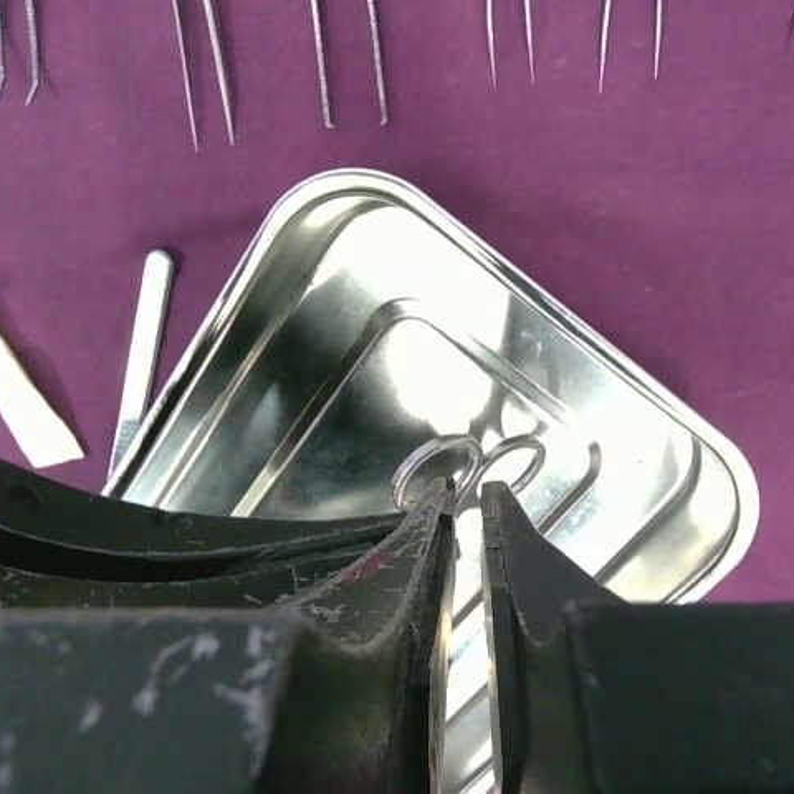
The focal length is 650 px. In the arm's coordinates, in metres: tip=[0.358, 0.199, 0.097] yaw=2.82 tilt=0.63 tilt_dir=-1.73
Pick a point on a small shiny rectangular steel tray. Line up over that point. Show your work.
Small shiny rectangular steel tray: at (371, 334)
Where the gripper would land: (498, 406)
Offset right in the image: about -0.043 m
Offset up in the image: about 0.024 m
Image right, in the arm's axes = (cos(yaw), sin(yaw)) = (cos(2.82), sin(2.82)) = (-0.949, 0.316)
Image up, in the arm's axes = (-sin(yaw), cos(yaw)) = (-0.316, -0.949)
Move = offset right * image right + offset up * image up = -0.043 * (-0.949, 0.316) + 0.024 * (-0.316, -0.949) = (0.033, -0.036) m
Goal = tip + move = (0.358, 0.199) + (0.033, -0.036) = (0.391, 0.163) m
Distance to move = sqrt(0.033^2 + (-0.036)^2) = 0.049 m
Lined up to begin with (within 0.02 m)? 0.049 >= 0.02, so no
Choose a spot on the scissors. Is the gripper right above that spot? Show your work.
Scissors: at (480, 462)
Where the gripper would land: (498, 406)
Offset right in the image: about -0.006 m
Offset up in the image: about -0.021 m
Image right, in the arm's axes = (cos(yaw), sin(yaw)) = (cos(2.82), sin(2.82)) = (-0.949, 0.316)
Image up, in the arm's axes = (-sin(yaw), cos(yaw)) = (-0.316, -0.949)
Move = offset right * image right + offset up * image up = -0.006 * (-0.949, 0.316) + (-0.021) * (-0.316, -0.949) = (0.012, 0.018) m
Goal = tip + move = (0.358, 0.199) + (0.012, 0.018) = (0.370, 0.217) m
Distance to move = sqrt(0.012^2 + 0.018^2) = 0.022 m
Lined up (within 0.02 m)? 0.022 >= 0.02, so no
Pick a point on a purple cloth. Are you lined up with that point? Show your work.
Purple cloth: at (741, 215)
Where the gripper would land: (498, 406)
Offset right in the image: about 0.074 m
Offset up in the image: about 0.064 m
Image right, in the arm's axes = (cos(yaw), sin(yaw)) = (cos(2.82), sin(2.82)) = (-0.949, 0.316)
Image up, in the arm's axes = (-sin(yaw), cos(yaw)) = (-0.316, -0.949)
Move = offset right * image right + offset up * image up = 0.074 * (-0.949, 0.316) + 0.064 * (-0.316, -0.949) = (-0.090, -0.037) m
Goal = tip + move = (0.358, 0.199) + (-0.090, -0.037) = (0.268, 0.162) m
Distance to move = sqrt((-0.090)^2 + (-0.037)^2) = 0.097 m
Lined up (within 0.02 m)? 0.097 >= 0.02, so no
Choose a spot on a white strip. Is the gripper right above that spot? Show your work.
White strip: at (47, 442)
Where the gripper would land: (498, 406)
Offset right in the image: about -0.171 m
Offset up in the image: about -0.020 m
Image right, in the arm's axes = (cos(yaw), sin(yaw)) = (cos(2.82), sin(2.82)) = (-0.949, 0.316)
Image up, in the arm's axes = (-sin(yaw), cos(yaw)) = (-0.316, -0.949)
Move = offset right * image right + offset up * image up = -0.171 * (-0.949, 0.316) + (-0.020) * (-0.316, -0.949) = (0.169, -0.035) m
Goal = tip + move = (0.358, 0.199) + (0.169, -0.035) = (0.527, 0.164) m
Distance to move = sqrt(0.169^2 + (-0.035)^2) = 0.173 m
Lined up (within 0.02 m)? 0.173 >= 0.02, so no
